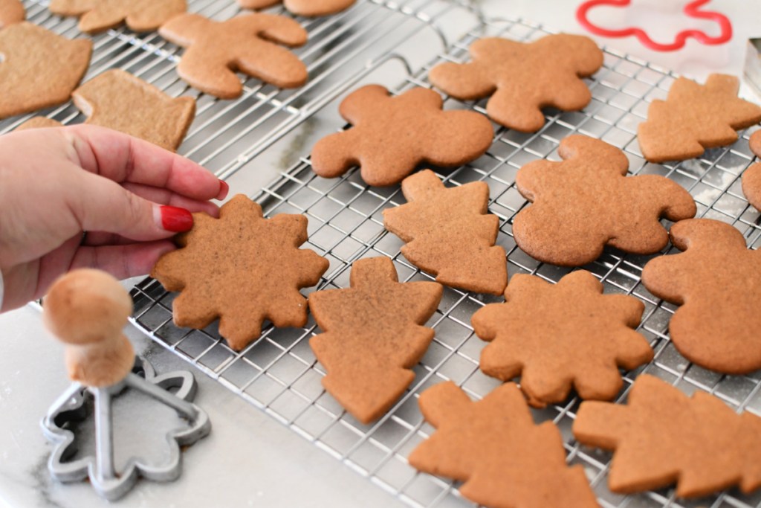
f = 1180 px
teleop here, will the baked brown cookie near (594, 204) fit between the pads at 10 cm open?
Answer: yep
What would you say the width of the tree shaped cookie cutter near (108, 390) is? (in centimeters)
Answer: 6
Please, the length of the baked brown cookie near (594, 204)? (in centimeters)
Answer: 8
